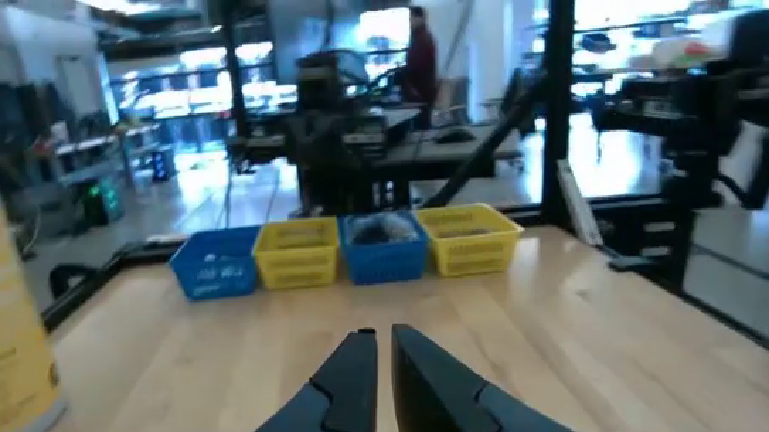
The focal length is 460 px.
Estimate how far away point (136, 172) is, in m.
4.89
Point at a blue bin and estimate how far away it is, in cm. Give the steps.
Position in the image: (215, 265)
Endpoints: (171, 269), (254, 259)
Apparent size = √((254 − 171)² + (269 − 259)²) = 84 px
Actual size ≈ 10.6 cm
Distance from the camera = focal length × actual size / apparent size = 460 × 10.6 / 84 = 58.0 cm
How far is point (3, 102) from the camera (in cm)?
416.9
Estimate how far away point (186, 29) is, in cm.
457.2
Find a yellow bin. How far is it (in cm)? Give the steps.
Position in the image: (298, 255)
Endpoints: (254, 257), (338, 250)
Apparent size = √((338 − 254)² + (257 − 250)²) = 84 px
Actual size ≈ 10.9 cm
Distance from the camera = focal length × actual size / apparent size = 460 × 10.9 / 84 = 59.7 cm
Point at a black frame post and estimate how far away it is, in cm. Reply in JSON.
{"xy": [558, 99], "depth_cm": 67.4}
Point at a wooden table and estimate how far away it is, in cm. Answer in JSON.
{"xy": [207, 356], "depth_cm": 47.1}
